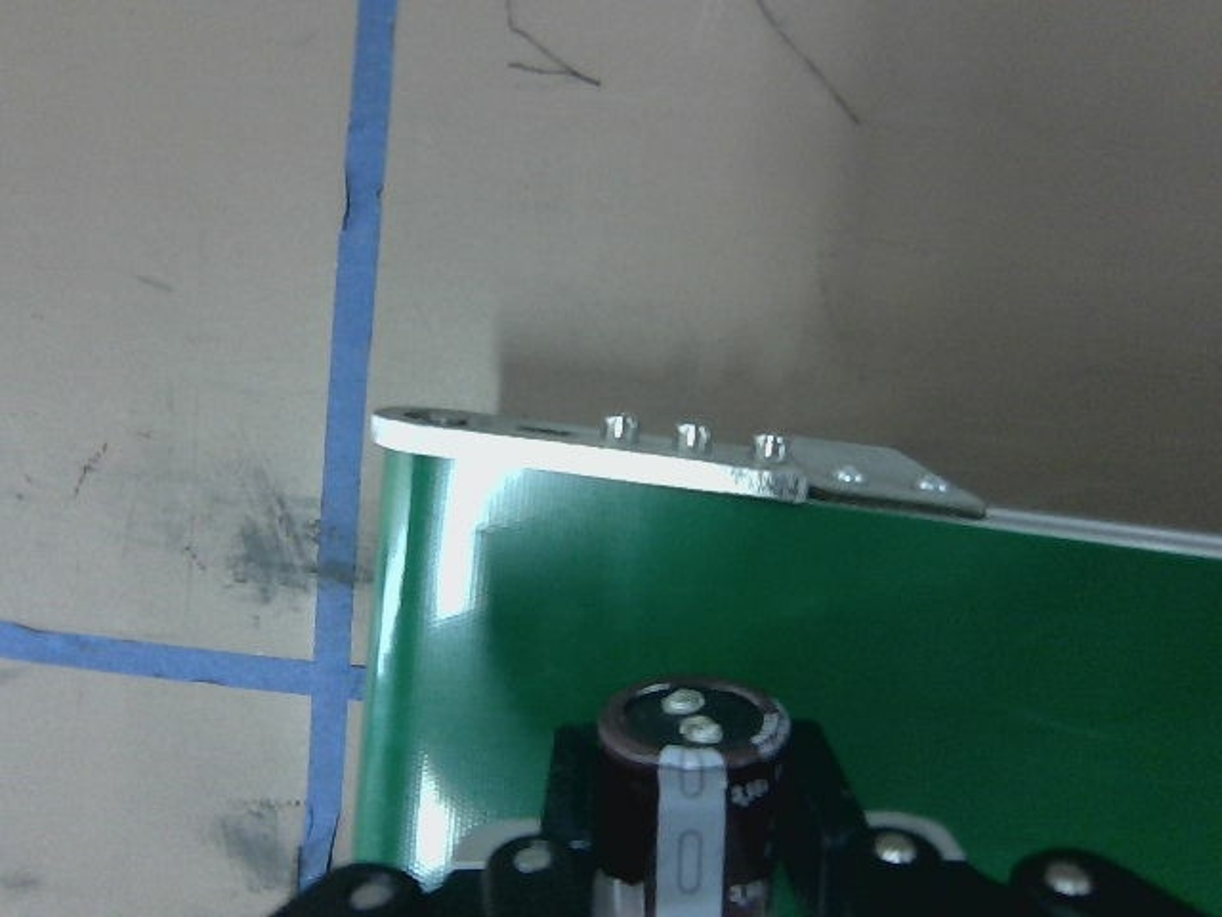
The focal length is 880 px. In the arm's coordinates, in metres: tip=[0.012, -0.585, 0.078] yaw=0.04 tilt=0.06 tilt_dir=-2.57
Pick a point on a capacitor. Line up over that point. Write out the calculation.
Capacitor: at (690, 746)
Going straight down, the gripper lands at: (684, 778)
Offset right in the image: about 0.001 m
Offset up in the image: about 0.019 m
Image right, in the arm's axes = (cos(yaw), sin(yaw)) = (cos(0.04), sin(0.04)) = (0.999, 0.040)
Image up, in the arm's axes = (-sin(yaw), cos(yaw)) = (-0.040, 0.999)
Move = offset right * image right + offset up * image up = 0.001 * (0.999, 0.040) + 0.019 * (-0.040, 0.999) = (0.000, 0.019) m
Target = tip + move = (0.012, -0.585) + (0.000, 0.019) = (0.012, -0.566) m
Length of the move = sqrt(0.000^2 + 0.019^2) = 0.019 m
Lined up already (within 0.02 m)? 0.019 < 0.02, so yes
